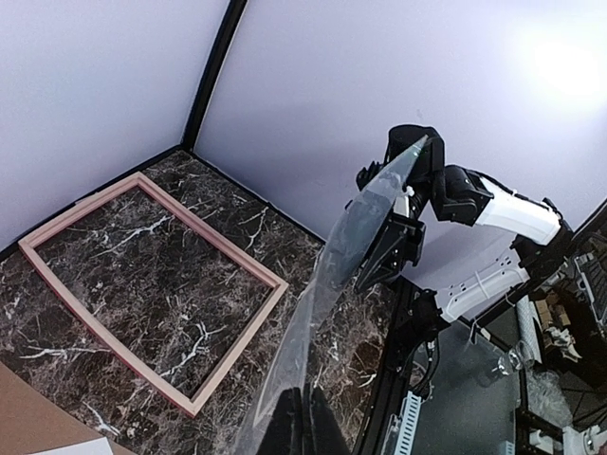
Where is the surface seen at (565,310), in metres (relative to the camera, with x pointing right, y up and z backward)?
(2.957, -0.890, -2.628)

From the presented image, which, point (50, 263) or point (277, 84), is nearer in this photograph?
point (50, 263)

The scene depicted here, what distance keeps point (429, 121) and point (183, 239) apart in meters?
0.586

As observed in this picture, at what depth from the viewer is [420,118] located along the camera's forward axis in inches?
25.77

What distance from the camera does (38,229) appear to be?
47.4 centimetres

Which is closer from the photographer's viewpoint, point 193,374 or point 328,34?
point 193,374

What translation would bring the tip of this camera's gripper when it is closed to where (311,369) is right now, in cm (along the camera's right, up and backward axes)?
(2.7, -20.7, -47.7)

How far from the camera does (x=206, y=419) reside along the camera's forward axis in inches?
16.75

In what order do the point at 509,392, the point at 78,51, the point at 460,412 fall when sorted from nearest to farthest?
the point at 78,51
the point at 460,412
the point at 509,392

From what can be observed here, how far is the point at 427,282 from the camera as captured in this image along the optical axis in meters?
0.871

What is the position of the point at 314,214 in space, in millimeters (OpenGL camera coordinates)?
(51, 39, -883)

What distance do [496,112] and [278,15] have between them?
0.541 meters

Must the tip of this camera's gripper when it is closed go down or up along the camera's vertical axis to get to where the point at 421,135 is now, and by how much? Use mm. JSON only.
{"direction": "up", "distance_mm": 172}

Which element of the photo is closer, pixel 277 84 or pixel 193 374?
pixel 193 374

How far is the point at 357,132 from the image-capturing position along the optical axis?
0.728 m

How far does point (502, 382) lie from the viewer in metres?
0.746

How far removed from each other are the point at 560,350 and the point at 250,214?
302.3 cm

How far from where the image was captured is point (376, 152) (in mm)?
736

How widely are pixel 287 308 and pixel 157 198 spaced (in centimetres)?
37.6

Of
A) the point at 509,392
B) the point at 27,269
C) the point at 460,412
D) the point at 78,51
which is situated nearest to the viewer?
the point at 78,51

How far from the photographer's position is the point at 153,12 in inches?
18.59

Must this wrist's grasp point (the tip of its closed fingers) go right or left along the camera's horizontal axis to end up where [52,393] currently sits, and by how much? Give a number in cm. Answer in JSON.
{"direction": "left", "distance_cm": 35.4}

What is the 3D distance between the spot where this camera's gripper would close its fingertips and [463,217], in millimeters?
392

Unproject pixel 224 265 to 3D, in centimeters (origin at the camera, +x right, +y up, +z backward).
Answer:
(-14.5, -7.5, -64.9)

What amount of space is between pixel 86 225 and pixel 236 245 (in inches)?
12.79

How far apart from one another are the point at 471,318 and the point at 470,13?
2.676 feet

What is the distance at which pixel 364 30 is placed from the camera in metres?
0.604
